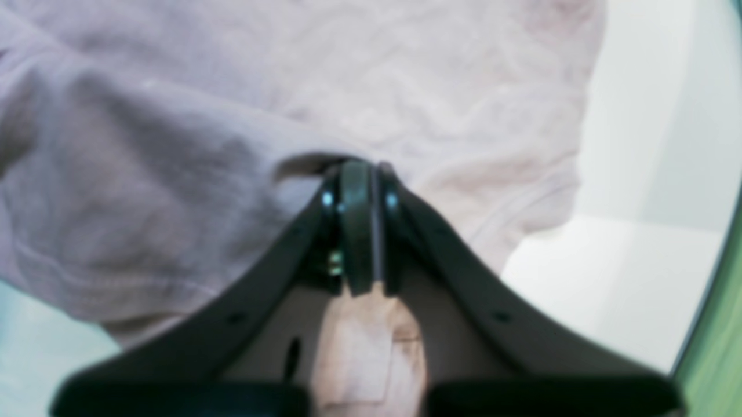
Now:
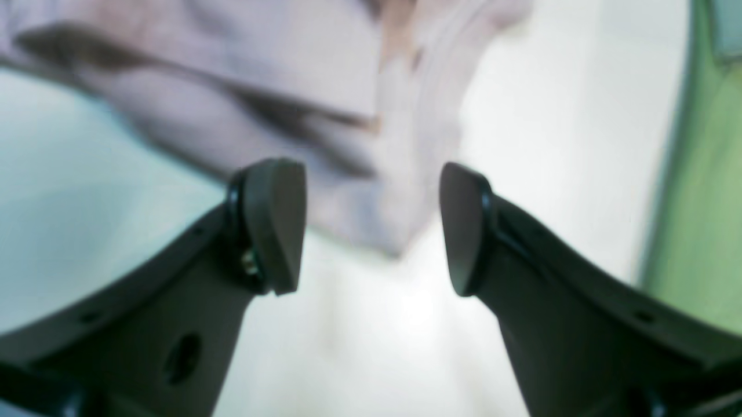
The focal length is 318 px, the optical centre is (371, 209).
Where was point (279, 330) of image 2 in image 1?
out of view
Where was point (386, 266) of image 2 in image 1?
out of view
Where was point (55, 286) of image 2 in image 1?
out of view
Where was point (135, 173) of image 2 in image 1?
hidden
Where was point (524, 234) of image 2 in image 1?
on the gripper
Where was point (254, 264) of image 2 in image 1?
on the gripper
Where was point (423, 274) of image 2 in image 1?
out of view
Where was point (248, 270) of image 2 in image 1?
on the gripper
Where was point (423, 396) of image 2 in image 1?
out of view
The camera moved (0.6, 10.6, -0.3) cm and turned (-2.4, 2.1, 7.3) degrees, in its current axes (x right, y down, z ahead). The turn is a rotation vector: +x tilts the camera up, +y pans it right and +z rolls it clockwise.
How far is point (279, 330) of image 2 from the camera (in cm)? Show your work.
In image 1: out of view, so can't triangulate
Depth by eye ≈ 15.7 cm
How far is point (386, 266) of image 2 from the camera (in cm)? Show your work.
In image 1: out of view, so can't triangulate
Depth by eye ≈ 17.6 cm
